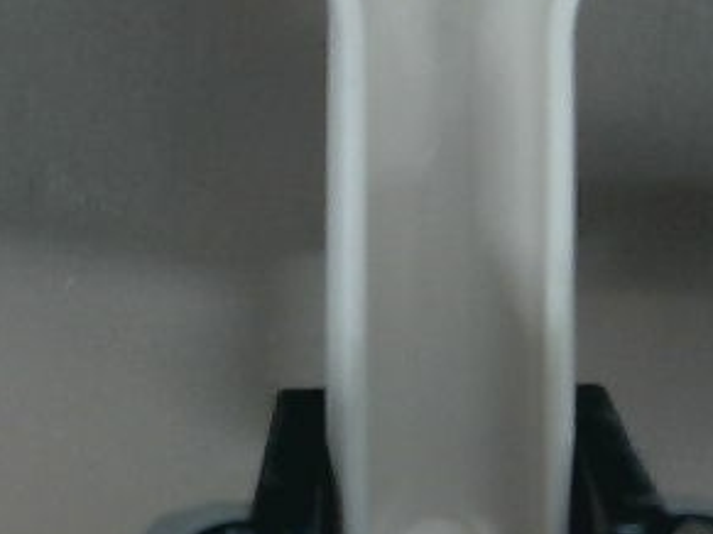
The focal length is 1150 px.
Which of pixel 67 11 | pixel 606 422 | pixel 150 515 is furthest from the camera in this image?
pixel 150 515

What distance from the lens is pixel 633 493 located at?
0.125 m

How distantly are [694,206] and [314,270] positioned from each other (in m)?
0.072

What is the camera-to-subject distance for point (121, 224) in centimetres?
21.5

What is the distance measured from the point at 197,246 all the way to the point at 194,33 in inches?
1.57

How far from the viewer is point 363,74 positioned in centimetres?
14.9

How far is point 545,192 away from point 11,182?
11.0cm

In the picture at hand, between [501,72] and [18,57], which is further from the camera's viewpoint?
[18,57]

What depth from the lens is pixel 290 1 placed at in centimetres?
20.4

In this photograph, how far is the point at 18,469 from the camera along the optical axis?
229 mm

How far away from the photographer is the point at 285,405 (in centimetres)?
15.2

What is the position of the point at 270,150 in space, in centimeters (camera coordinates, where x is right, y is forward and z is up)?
(-1.6, 21.1, 2.2)

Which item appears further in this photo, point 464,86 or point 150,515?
point 150,515

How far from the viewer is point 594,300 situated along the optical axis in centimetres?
21.9

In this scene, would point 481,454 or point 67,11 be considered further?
point 67,11

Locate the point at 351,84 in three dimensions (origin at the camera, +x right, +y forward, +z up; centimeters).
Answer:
(-0.1, 14.7, 2.4)

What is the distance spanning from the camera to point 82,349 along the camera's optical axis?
0.222 metres

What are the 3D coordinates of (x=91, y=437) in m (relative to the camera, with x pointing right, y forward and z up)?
(-0.051, 0.227, -0.033)

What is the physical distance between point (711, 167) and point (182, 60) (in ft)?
0.328

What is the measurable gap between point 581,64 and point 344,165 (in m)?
0.077

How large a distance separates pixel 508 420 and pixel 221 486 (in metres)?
0.094

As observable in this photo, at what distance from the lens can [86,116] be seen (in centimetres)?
21.0

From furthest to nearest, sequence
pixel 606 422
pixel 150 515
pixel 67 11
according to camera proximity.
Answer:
1. pixel 150 515
2. pixel 67 11
3. pixel 606 422
